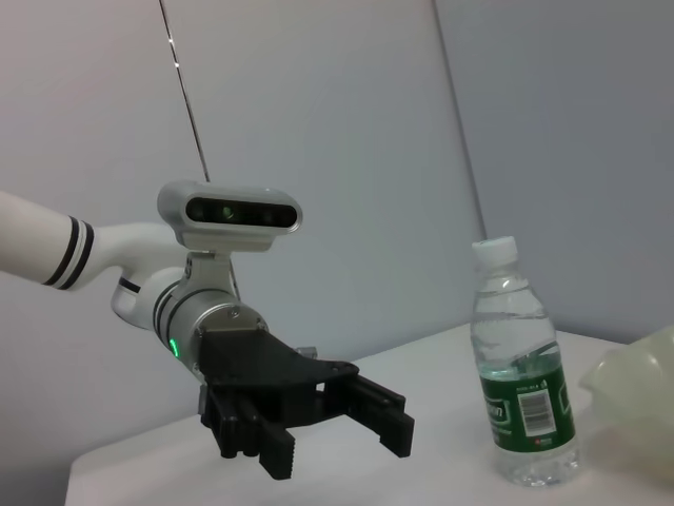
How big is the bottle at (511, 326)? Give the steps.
True size ≈ 17.8 cm
Edges: (494, 240), (544, 486)
Apparent size = sqrt((544 - 494)^2 + (486 - 240)^2) = 251 px
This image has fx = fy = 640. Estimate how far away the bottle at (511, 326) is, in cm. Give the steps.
Distance = focal length * true size / apparent size = 640 * 17.8 / 251 = 45.4 cm
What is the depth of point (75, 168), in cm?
77.8
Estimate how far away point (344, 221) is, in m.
0.902
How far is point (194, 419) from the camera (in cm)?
79.9
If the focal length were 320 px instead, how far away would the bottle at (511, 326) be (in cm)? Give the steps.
Distance = focal length * true size / apparent size = 320 * 17.8 / 251 = 22.7 cm
